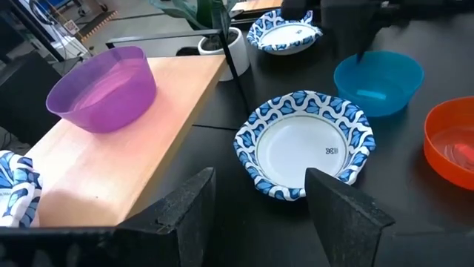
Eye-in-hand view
**To slide the purple bowl near 121,99 toward the centre of the photo, which side of it should I push, left or right? Return JSON.**
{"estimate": "left"}

**Panning which way, right or left, would carry the purple bowl near 121,99 out of view before it ever reaches the centre? Return JSON.**
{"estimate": "right"}

**If you cut the picture in two and binned the half with the orange bowl near 448,147, which half, left or right, did you bin? Return JSON.**
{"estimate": "right"}

